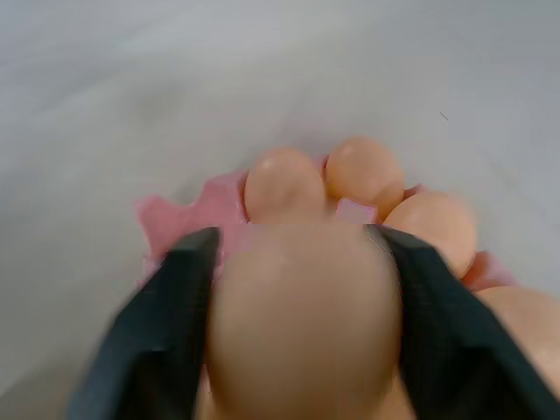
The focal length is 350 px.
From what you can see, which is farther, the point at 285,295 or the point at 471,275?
the point at 471,275

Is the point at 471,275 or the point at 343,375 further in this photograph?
the point at 471,275

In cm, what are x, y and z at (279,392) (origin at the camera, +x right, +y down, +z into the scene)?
(0.1, 3.3, 6.3)

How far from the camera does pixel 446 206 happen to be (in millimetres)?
134

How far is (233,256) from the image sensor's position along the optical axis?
83 millimetres

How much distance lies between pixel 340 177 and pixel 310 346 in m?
0.10

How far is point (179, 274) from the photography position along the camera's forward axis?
67 millimetres

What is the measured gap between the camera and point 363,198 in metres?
0.15

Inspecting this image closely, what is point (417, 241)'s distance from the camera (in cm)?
7.7

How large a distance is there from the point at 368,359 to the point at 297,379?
0.01 metres

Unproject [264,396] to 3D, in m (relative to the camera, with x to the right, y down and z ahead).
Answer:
(-0.002, 0.034, 0.063)

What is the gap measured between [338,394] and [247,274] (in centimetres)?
2.9

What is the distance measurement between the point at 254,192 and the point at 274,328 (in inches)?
3.47

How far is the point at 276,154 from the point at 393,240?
8.2cm

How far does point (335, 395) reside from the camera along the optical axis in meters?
0.06

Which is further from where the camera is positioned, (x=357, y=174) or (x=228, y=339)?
(x=357, y=174)

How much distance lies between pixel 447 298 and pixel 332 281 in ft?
0.07

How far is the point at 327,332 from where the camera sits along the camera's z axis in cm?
6.5

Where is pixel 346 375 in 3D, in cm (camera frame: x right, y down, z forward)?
(1.3, 3.1, 6.5)

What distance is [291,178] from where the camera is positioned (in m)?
0.14

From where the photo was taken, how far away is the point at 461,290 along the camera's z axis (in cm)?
6.3
